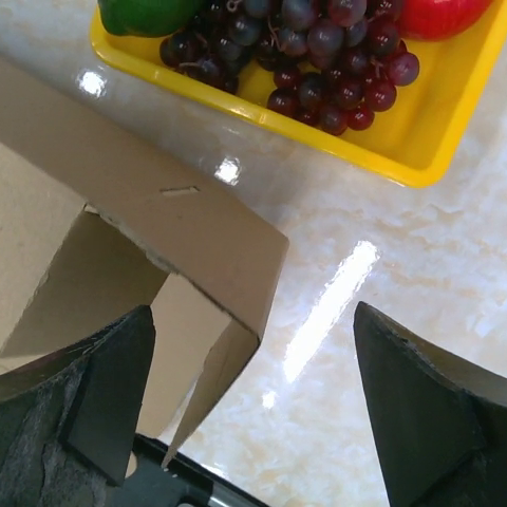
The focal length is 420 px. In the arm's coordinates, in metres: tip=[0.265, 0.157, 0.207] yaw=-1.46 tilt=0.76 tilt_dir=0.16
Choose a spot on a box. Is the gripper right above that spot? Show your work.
Box: pixel (64, 224)
Spot straight below the gripper: (267, 255)
Gap right in the image ≈ -0.059 m
Gap up in the image ≈ 0.032 m
Image right, in the arm's axes = (cos(yaw), sin(yaw)) = (cos(-1.46), sin(-1.46)) = (0.111, -0.994)
Image up, in the arm's axes = (-sin(yaw), cos(yaw)) = (0.994, 0.111)
Move = gap right × image right + gap up × image up = -0.059 × (0.111, -0.994) + 0.032 × (0.994, 0.111) = (0.025, 0.062) m
Goal = tip + move = (0.265, 0.157) + (0.025, 0.062) = (0.290, 0.219) m
Length of the move = √(0.025² + 0.062²) = 0.067 m
Lined up (within 0.02 m)? 0.067 ≥ 0.02, so no
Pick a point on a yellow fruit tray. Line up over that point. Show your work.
Yellow fruit tray: pixel (409, 147)
Spot straight below the gripper: (267, 255)
Gap right in the image ≈ 0.104 m
Gap up in the image ≈ 0.085 m
Image right, in the arm's axes = (cos(yaw), sin(yaw)) = (cos(-1.46), sin(-1.46)) = (0.111, -0.994)
Image up, in the arm's axes = (-sin(yaw), cos(yaw)) = (0.994, 0.111)
Move = gap right × image right + gap up × image up = 0.104 × (0.111, -0.994) + 0.085 × (0.994, 0.111) = (0.096, -0.094) m
Goal = tip + move = (0.265, 0.157) + (0.096, -0.094) = (0.361, 0.063) m
Length of the move = √(0.096² + (-0.094)²) = 0.134 m
Lined up to begin with (within 0.02 m)? 0.134 ≥ 0.02, so no
